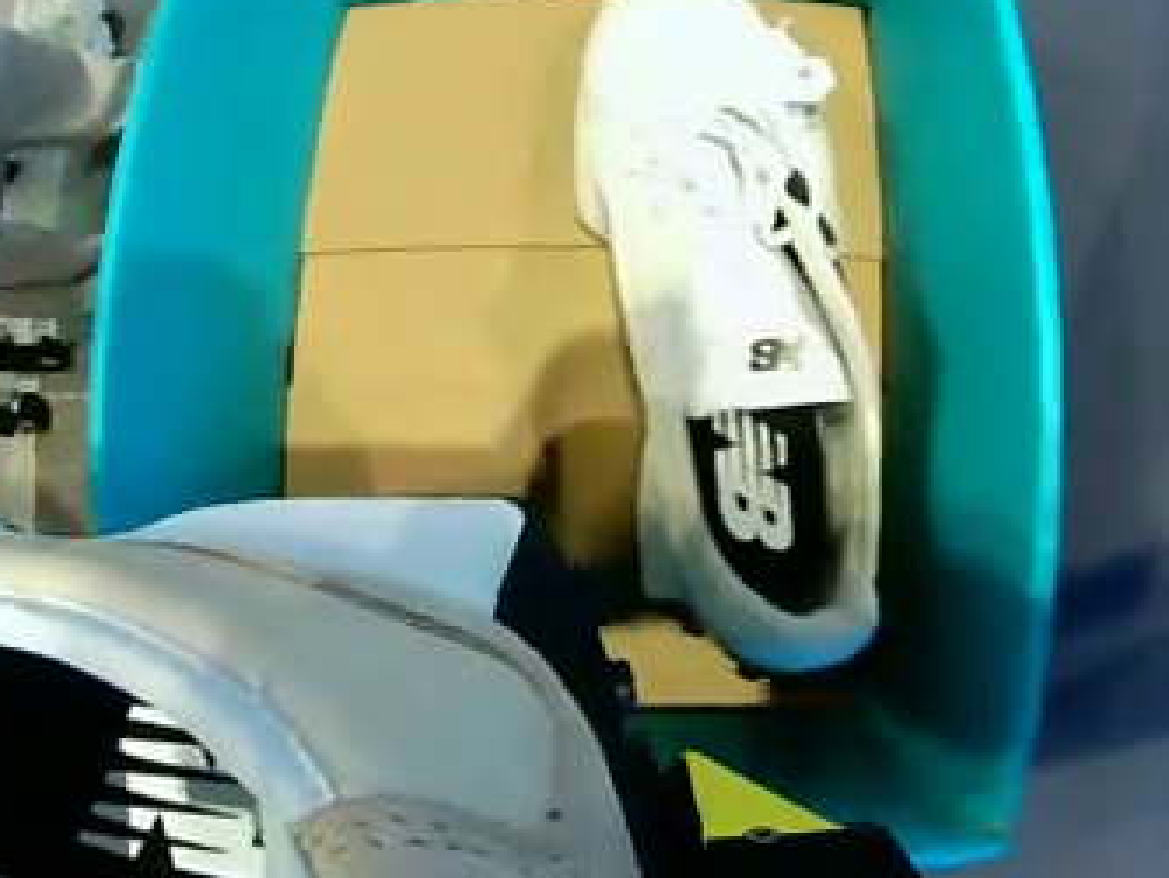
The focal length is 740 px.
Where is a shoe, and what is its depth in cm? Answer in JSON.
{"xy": [705, 159], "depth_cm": 23.7}
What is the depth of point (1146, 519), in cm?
32.9
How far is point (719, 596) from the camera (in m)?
0.225
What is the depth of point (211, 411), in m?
0.262
